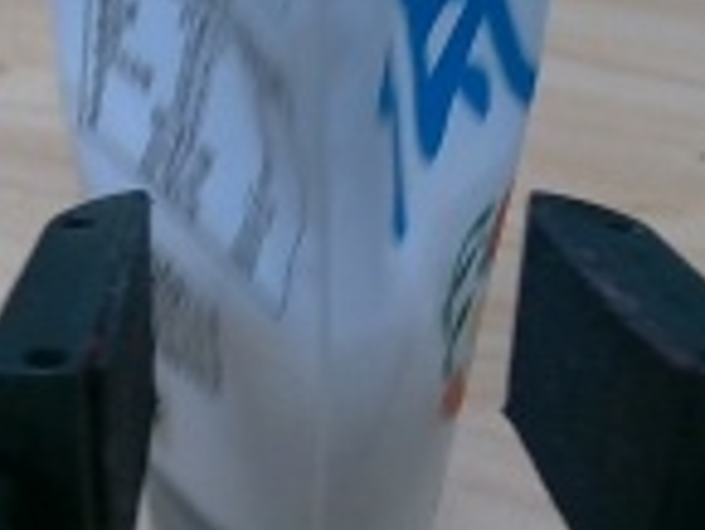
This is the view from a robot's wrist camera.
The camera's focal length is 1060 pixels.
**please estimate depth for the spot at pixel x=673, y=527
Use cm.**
approx. 7.8 cm

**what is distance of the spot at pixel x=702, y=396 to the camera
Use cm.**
approx. 7.5 cm

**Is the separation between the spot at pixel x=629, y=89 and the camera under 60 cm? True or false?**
true

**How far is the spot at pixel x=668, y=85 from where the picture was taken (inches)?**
approx. 11.7 in

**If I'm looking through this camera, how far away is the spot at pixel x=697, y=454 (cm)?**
approx. 7.6 cm

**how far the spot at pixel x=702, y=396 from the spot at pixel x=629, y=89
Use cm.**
approx. 23.2 cm

